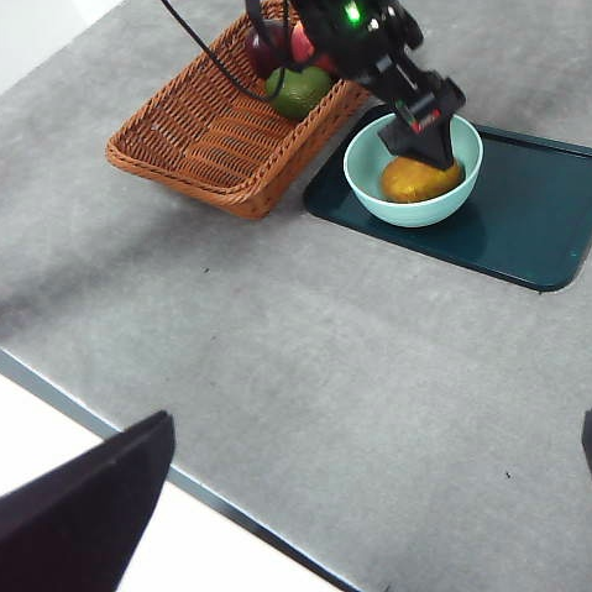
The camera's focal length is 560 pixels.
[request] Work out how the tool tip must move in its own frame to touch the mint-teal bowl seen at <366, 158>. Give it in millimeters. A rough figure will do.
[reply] Approximately 11 millimeters to the left, 4 millimeters up and 411 millimeters forward.
